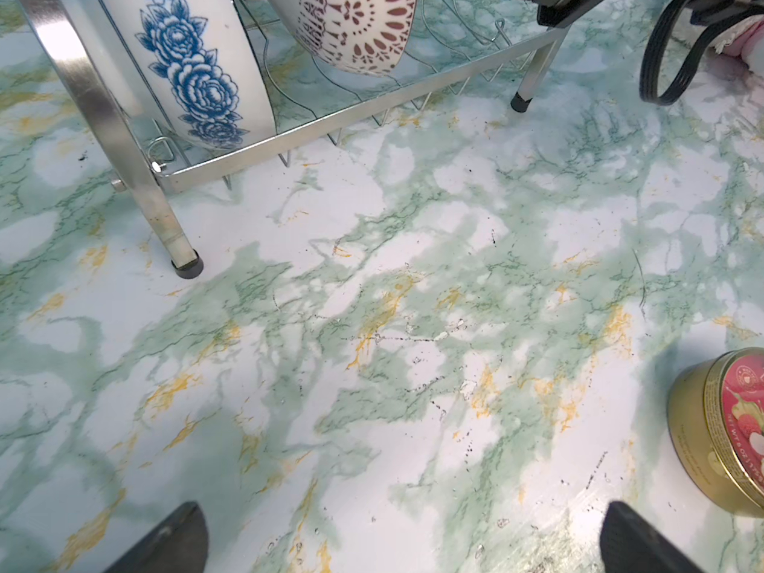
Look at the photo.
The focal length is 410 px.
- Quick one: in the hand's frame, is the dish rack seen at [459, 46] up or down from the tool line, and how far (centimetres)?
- Shift 11.0 cm up.
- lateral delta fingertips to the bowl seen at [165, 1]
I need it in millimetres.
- Something like 87 mm left.
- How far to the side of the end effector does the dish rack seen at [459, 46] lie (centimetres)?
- About 6.2 cm right.
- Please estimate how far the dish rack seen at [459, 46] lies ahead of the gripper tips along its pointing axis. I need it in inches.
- Close to 15.5 in.
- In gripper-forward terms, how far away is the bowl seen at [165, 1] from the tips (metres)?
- 0.120 m.
